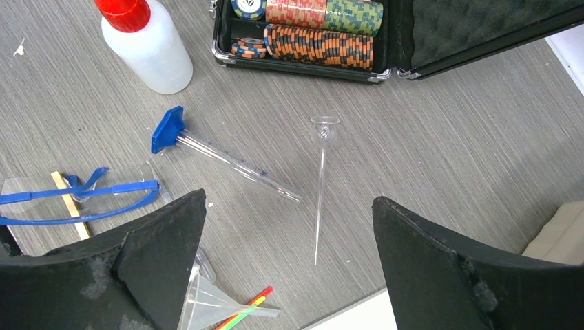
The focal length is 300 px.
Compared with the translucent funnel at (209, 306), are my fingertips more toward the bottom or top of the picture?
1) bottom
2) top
2
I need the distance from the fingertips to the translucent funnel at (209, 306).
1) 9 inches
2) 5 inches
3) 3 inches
1
